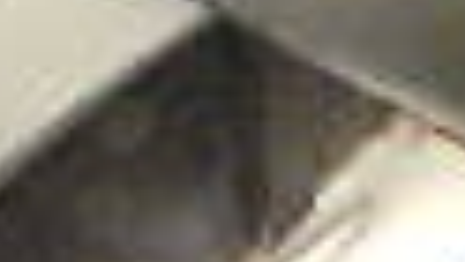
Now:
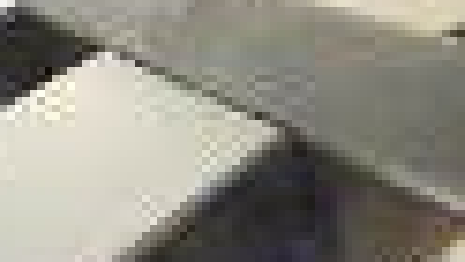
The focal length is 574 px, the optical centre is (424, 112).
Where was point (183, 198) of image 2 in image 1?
[108, 76]
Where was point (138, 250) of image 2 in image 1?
[61, 128]
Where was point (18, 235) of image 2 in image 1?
out of view
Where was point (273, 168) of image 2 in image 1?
[200, 47]
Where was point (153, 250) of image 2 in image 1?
[76, 129]
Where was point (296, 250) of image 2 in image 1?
[219, 133]
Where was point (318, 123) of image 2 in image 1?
[259, 9]
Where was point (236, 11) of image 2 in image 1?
out of view
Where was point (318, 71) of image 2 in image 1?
out of view
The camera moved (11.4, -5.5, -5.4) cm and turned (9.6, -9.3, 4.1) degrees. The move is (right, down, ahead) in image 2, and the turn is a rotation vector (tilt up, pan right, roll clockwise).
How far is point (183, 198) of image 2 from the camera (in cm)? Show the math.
Same point in image 1: (108, 76)
Lens distortion: too large to triangulate
Depth ≈ 199.6 cm
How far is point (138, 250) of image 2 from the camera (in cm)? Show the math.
Same point in image 1: (61, 128)
Lens distortion: too large to triangulate
Depth ≈ 182.1 cm
